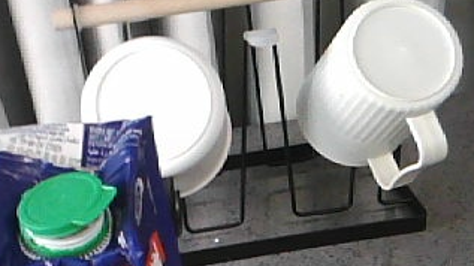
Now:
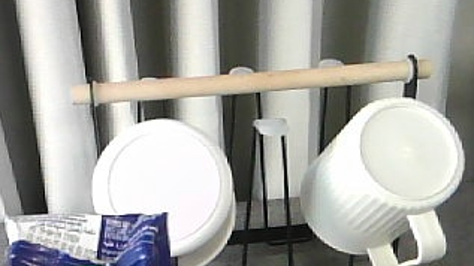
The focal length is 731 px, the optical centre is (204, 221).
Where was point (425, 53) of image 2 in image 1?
out of view
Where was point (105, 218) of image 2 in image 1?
[88, 127]
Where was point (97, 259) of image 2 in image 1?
[82, 167]
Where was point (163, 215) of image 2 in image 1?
[147, 119]
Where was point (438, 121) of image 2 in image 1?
[435, 19]
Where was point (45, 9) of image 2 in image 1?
out of view
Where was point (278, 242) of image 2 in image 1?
[278, 163]
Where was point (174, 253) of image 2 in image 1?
[167, 171]
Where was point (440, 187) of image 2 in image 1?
[438, 86]
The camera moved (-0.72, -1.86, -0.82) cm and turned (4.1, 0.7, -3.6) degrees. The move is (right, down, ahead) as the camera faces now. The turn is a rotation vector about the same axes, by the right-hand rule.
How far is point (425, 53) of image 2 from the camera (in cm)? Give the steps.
In image 1: out of view, so can't triangulate
Depth by eye ≈ 61.9 cm
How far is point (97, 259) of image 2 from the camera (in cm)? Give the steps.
In image 1: (82, 167)
Lens distortion: small
Corrected for the turn = (82, 167) rotated by (-4.1, -0.7, 3.6) degrees = (75, 211)
Parallax in y = 211 - 259 = -48 px
Pixels from centre = 211 - 221 = -10 px
Depth = (focal length × move down - pixels from centre × move ahead) / parallax = (731 × (-1.86) - (-10) × (-0.82)) / (-48) = (-1359.66 - 8.2) / (-48) = -1367.86 / (-48) = 28.5 cm
